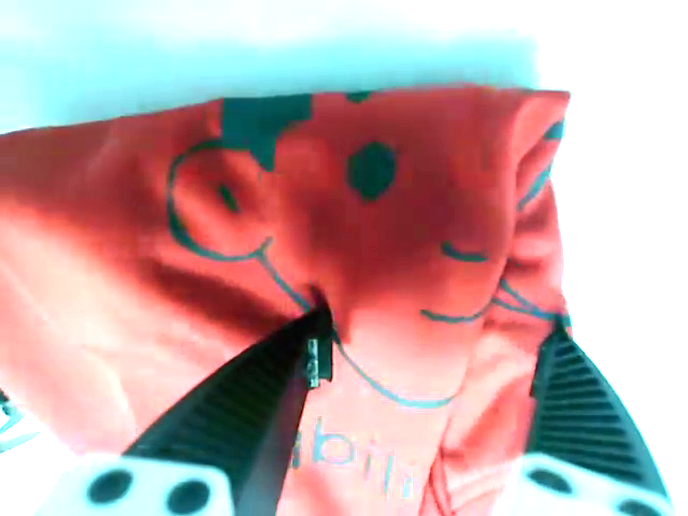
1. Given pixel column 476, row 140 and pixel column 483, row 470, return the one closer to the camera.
Pixel column 476, row 140.
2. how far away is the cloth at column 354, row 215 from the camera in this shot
I'd say 11.9 cm.
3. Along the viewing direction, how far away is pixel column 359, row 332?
Roughly 12.3 cm from the viewpoint.
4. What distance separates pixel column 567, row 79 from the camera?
Approximately 10.7 cm.
